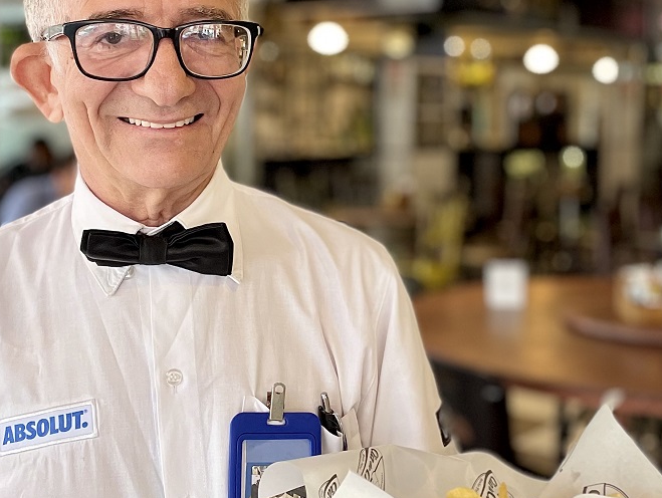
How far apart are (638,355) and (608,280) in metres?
1.72

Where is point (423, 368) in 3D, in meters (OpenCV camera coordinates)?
(0.12, 0.16, 1.41)

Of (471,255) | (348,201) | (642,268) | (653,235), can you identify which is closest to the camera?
(642,268)

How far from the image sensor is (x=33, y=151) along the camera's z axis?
8327 millimetres

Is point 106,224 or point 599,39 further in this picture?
point 599,39

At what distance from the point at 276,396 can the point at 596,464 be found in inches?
15.0

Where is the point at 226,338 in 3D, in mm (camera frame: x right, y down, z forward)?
(-129, 111, 1348)

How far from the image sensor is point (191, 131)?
1.28 meters

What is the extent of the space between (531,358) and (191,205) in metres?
2.27

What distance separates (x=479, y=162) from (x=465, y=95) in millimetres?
928

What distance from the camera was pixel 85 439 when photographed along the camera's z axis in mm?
1276

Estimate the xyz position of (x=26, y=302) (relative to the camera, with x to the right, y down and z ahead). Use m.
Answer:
(-0.37, 0.07, 1.34)

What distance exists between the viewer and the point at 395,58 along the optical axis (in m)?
13.4

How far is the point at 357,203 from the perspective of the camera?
42.2 feet

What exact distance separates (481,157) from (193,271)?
13.3 meters

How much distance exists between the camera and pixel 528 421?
614cm

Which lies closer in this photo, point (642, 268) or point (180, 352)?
point (180, 352)

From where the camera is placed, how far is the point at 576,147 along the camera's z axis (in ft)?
51.3

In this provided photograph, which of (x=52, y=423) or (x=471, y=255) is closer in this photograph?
(x=52, y=423)

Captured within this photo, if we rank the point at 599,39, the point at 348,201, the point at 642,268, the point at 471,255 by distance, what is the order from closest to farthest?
1. the point at 642,268
2. the point at 471,255
3. the point at 348,201
4. the point at 599,39

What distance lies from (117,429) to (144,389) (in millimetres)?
59

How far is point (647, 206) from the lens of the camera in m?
8.46

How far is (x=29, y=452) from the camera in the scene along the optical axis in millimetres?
1267
